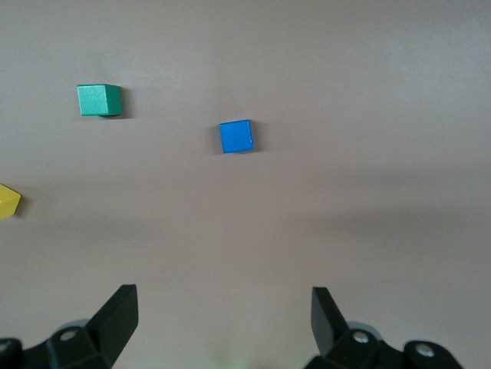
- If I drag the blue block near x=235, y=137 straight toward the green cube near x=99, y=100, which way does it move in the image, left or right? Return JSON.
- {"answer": "left"}
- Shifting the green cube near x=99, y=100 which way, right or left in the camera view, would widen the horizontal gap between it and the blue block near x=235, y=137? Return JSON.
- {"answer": "left"}
